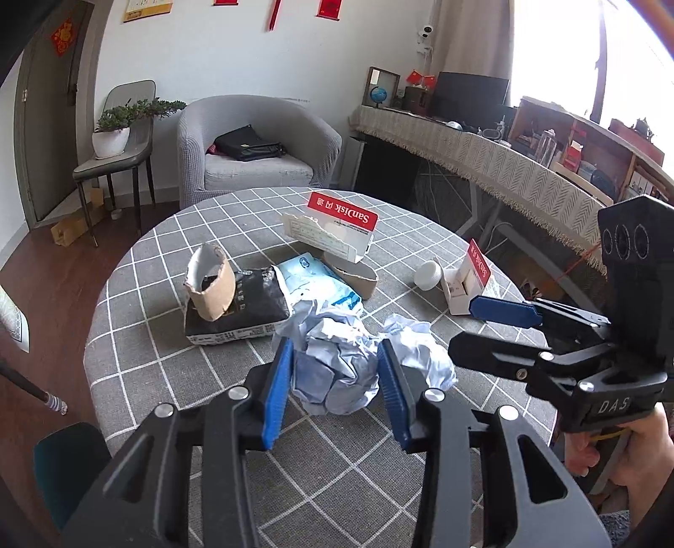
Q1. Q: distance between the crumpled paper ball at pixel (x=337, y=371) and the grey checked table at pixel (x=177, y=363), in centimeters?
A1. around 11.2 cm

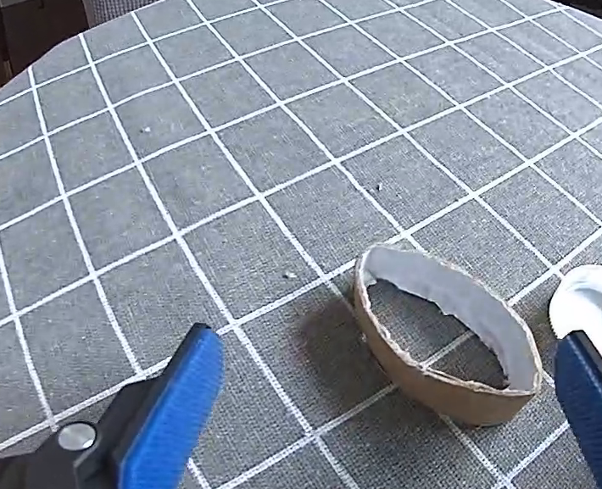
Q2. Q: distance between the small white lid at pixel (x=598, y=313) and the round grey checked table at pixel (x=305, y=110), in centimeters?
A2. around 13.9 cm

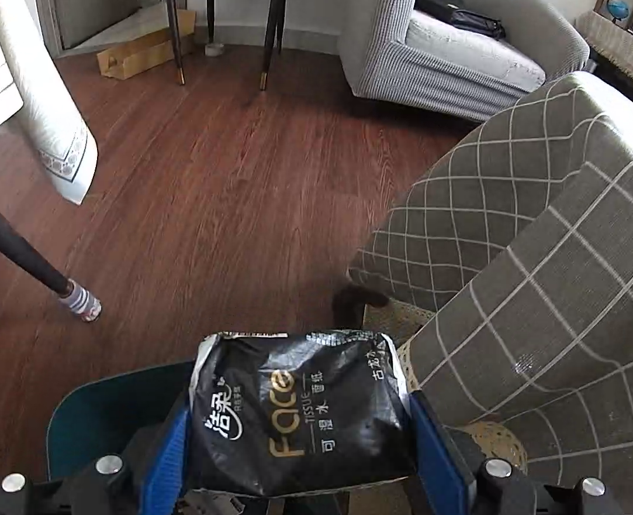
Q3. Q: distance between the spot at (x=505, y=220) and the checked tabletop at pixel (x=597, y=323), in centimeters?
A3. around 19.3 cm

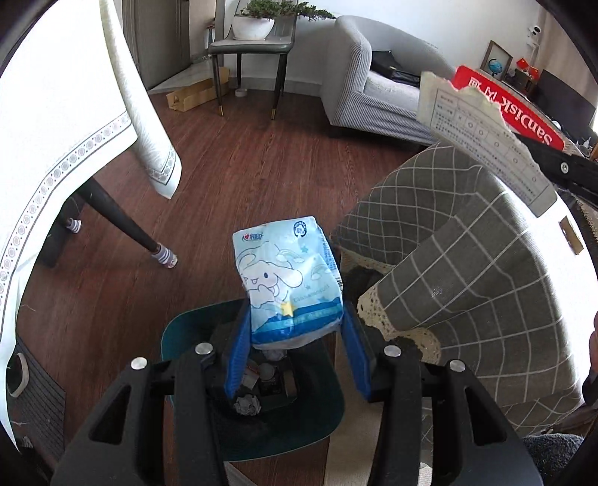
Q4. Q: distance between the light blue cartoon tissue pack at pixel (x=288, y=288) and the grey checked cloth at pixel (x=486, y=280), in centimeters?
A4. around 16.5 cm

